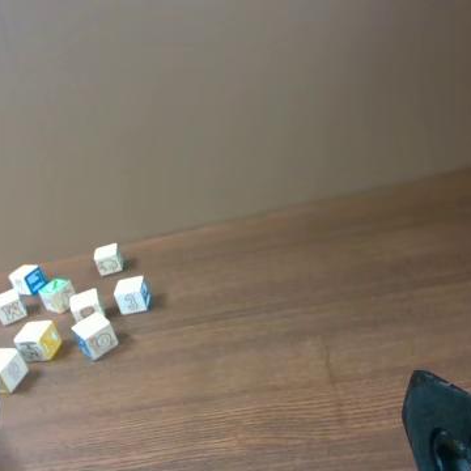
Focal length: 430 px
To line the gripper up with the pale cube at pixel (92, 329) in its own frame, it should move 10.5 cm left and 18.0 cm down.
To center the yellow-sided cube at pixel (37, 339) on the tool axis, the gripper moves 16.2 cm left and 19.6 cm down.
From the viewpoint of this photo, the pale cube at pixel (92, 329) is 40.7 cm away.
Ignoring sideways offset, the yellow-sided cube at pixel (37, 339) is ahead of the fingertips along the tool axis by 26.3 cm.
